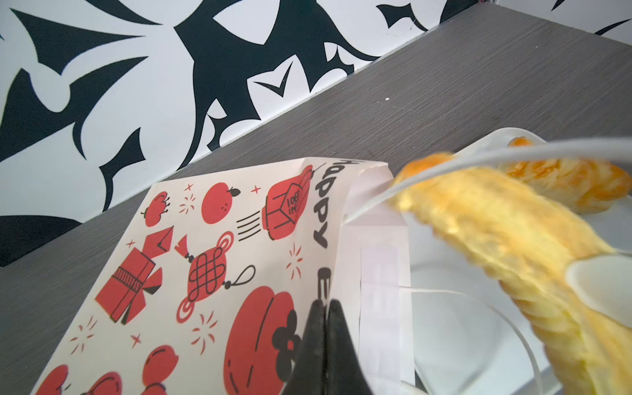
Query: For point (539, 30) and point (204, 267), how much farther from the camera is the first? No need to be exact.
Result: Roughly 28 centimetres.
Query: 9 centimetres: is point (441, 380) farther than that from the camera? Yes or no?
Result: Yes
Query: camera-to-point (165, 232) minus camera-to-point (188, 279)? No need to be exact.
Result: 4 centimetres farther.
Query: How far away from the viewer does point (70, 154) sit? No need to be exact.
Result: About 34 centimetres from the camera.
